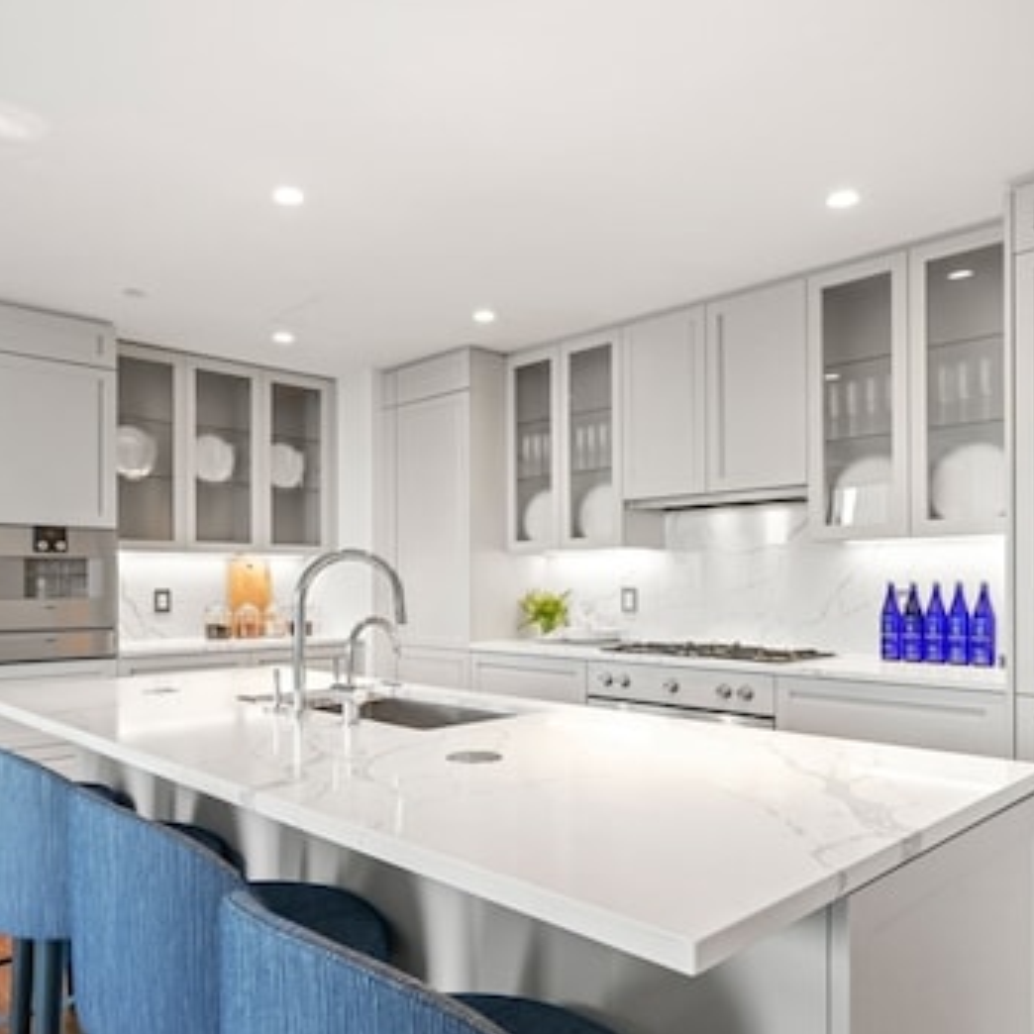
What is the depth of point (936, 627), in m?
3.346
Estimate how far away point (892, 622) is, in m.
3.467
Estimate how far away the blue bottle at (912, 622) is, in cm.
341.2
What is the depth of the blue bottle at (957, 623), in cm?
329.7
